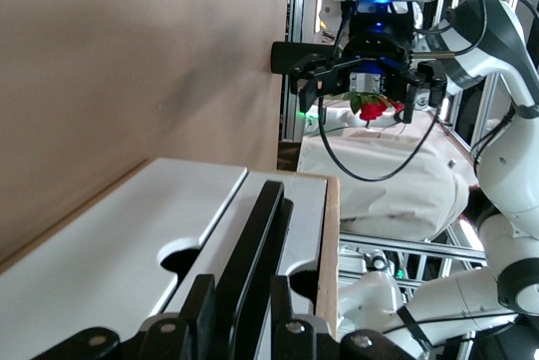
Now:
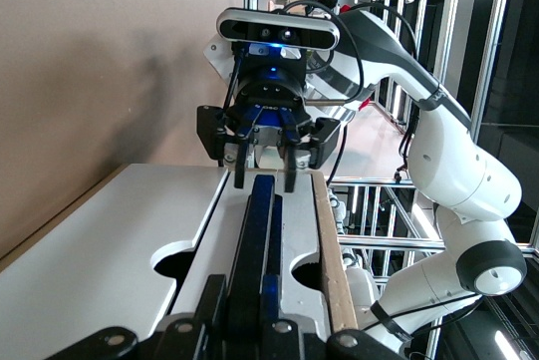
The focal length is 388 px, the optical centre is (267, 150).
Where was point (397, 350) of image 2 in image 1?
[416, 355]
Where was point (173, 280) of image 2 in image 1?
[174, 277]
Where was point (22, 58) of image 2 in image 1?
[56, 62]
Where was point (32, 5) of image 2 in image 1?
[68, 13]
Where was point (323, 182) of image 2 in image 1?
[336, 190]
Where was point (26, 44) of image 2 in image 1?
[61, 49]
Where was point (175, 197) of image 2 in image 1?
[191, 195]
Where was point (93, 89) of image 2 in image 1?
[123, 88]
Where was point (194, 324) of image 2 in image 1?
on the gripper
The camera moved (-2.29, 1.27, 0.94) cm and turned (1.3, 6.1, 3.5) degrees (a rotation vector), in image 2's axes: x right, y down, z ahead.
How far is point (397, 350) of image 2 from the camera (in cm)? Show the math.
Same point in image 1: (416, 355)
Lens distortion: small
With the camera's turn undone = (416, 355) rotated by (-1.3, -6.1, -3.5) degrees = (384, 351)
Disparity in x = 384 - 397 = -13 px
Pixels from centre = 384 - 267 = 117 px
Depth = (focal length * move right - pixels from centre * move ahead) / disparity = (388 * (-2.29) - 117 * 0.94) / (-13) = (-888.52 - 109.98) / (-13) = -998.5 / (-13) = 76.8 cm
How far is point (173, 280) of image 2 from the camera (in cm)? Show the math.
Same point in image 1: (174, 277)
Lens distortion: small
With the camera's turn undone = (174, 277) rotated by (-1.3, -6.1, -3.5) degrees = (137, 298)
Disparity in x = 137 - 173 = -36 px
Pixels from centre = 137 - 267 = -130 px
Depth = (focal length * move right - pixels from centre * move ahead) / disparity = (388 * (-2.29) - (-130) * 0.94) / (-36) = (-888.52 - (-122.2)) / (-36) = -766.32 / (-36) = 21.3 cm
